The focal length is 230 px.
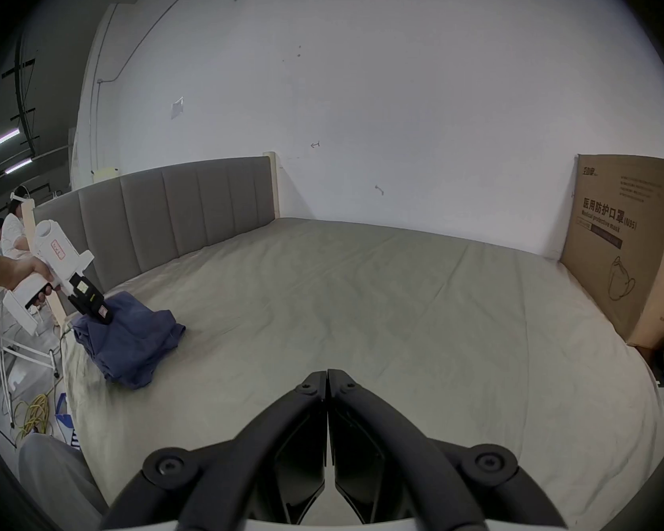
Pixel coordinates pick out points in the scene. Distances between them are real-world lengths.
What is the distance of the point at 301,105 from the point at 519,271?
123.0 centimetres

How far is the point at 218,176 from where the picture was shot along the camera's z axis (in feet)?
3.003

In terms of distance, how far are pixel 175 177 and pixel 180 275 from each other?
15.94 inches

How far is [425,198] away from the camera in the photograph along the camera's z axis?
91.2 cm

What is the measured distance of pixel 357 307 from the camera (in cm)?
49.4

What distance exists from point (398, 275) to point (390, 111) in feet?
2.373

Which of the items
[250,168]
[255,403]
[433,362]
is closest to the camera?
[255,403]

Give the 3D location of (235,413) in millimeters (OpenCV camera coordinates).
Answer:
(-137, 207, 257)

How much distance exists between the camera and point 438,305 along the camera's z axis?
0.495 meters

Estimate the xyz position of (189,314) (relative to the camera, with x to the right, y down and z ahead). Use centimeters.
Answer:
(-34.0, 11.3, 46.6)

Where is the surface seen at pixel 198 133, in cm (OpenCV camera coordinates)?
(-99.0, -99.5, 133.0)

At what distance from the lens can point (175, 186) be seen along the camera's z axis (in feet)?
2.408

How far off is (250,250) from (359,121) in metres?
0.742

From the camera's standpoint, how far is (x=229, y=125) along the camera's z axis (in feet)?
3.949

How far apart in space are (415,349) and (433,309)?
14.4cm

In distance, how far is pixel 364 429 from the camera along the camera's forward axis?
0.064 m

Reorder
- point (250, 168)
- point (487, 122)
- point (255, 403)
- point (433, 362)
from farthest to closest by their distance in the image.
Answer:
point (250, 168) > point (487, 122) > point (433, 362) > point (255, 403)

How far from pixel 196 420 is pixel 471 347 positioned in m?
0.480

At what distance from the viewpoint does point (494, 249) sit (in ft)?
2.782

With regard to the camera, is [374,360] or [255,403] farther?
[374,360]

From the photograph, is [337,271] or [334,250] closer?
[337,271]

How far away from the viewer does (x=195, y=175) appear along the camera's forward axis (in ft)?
2.641
